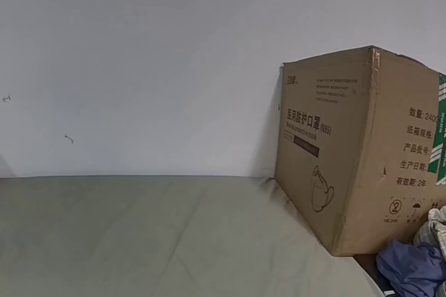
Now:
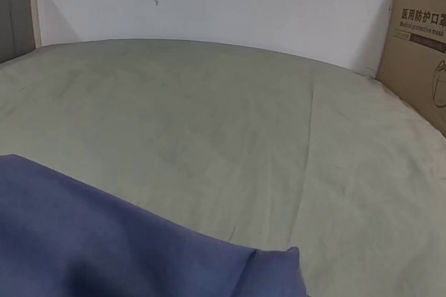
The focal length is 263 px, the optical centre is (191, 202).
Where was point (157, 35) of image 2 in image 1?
[76, 171]
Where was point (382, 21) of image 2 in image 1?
[273, 121]
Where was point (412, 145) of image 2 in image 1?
[251, 288]
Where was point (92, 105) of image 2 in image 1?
[10, 296]
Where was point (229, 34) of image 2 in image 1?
[136, 164]
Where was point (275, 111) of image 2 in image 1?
[127, 291]
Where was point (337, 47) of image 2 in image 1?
[233, 157]
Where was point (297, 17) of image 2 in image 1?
[193, 139]
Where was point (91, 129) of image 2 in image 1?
out of view
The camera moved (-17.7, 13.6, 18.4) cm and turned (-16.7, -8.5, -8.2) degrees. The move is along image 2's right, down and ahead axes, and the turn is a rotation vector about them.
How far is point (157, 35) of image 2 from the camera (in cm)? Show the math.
Same point in image 1: (76, 171)
Lens distortion: too large to triangulate
Estimated depth ≈ 93.0 cm
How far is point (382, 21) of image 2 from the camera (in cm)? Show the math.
Same point in image 1: (273, 121)
Lens distortion: too large to triangulate
Estimated depth ≈ 67.5 cm
